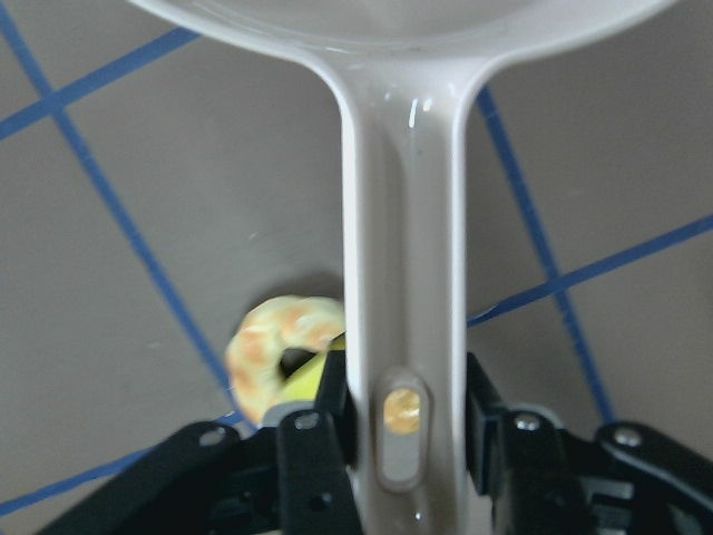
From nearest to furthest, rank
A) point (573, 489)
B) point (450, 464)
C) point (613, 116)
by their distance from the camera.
point (573, 489)
point (450, 464)
point (613, 116)

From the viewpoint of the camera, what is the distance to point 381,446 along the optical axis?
13.8 centimetres

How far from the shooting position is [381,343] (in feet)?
0.455

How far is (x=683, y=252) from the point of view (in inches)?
12.85

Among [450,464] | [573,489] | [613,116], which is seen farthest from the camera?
[613,116]

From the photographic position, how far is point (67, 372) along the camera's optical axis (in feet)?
1.092

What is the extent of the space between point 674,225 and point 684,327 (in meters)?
0.072

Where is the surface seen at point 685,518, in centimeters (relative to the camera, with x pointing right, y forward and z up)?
(5.8, 9.1, -4.5)

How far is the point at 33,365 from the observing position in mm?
336

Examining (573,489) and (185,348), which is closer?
(573,489)

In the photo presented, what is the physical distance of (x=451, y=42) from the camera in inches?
5.71

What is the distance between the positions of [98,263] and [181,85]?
119mm

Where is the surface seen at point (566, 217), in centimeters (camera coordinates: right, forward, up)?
(12.5, 31.4, 3.0)

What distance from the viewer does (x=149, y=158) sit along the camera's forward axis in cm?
29.8

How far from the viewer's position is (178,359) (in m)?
0.331

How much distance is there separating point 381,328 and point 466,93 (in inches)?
2.58

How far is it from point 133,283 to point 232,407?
102 mm

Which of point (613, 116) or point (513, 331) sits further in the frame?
point (513, 331)

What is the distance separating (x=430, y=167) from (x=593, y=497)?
0.086m

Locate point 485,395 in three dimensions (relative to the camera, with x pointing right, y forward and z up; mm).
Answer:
(31, 128, -32)

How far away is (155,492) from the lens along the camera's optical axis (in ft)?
0.287

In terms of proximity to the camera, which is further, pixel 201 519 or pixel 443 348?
pixel 443 348

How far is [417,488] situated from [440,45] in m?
0.123
